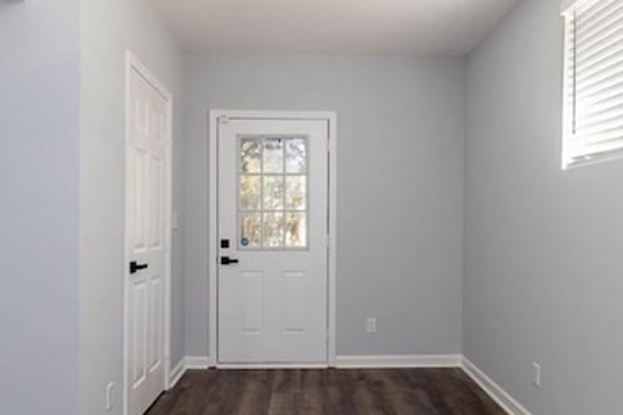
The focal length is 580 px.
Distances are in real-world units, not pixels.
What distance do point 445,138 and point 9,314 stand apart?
3565mm

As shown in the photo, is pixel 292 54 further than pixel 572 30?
Yes

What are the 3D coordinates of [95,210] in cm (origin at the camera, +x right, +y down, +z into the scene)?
(-100, 2, 266)

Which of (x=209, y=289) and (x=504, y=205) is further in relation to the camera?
(x=209, y=289)

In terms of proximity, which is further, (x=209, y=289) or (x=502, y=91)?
(x=209, y=289)

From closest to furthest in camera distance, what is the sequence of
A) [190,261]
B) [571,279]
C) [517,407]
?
[571,279], [517,407], [190,261]

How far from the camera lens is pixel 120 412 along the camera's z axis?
9.68ft

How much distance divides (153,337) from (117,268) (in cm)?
91

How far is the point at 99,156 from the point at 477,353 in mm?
3094

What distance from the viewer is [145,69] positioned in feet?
11.5

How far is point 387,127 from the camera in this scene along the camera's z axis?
482 centimetres

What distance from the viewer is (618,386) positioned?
240 centimetres

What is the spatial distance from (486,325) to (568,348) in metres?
1.32

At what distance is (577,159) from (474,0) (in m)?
1.33

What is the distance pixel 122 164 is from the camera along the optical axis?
3.08 m

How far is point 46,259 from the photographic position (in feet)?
8.02

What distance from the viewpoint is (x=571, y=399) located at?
2798 mm

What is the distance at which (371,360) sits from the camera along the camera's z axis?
472 centimetres

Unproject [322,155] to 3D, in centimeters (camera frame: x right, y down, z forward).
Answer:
(9, -43, 478)

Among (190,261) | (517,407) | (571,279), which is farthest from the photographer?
(190,261)

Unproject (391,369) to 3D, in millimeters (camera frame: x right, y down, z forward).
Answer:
(651, 1333, 4652)

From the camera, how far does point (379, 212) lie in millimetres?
4790

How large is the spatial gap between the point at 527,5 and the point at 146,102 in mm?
2402
